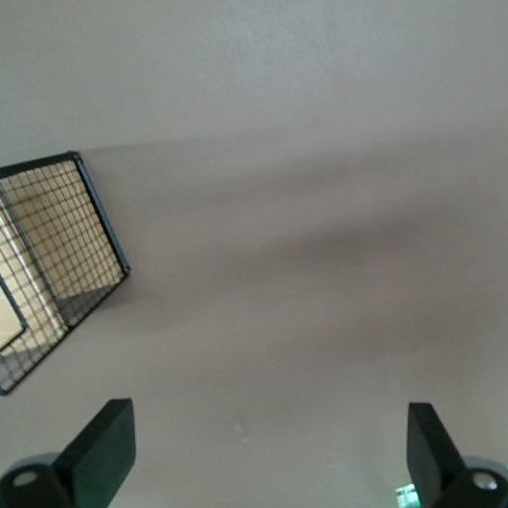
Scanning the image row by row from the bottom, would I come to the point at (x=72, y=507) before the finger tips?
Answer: yes
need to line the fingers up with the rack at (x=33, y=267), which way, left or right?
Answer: left
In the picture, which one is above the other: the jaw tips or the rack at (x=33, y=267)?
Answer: the rack at (x=33, y=267)
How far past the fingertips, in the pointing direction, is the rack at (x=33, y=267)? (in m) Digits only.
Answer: 0.252
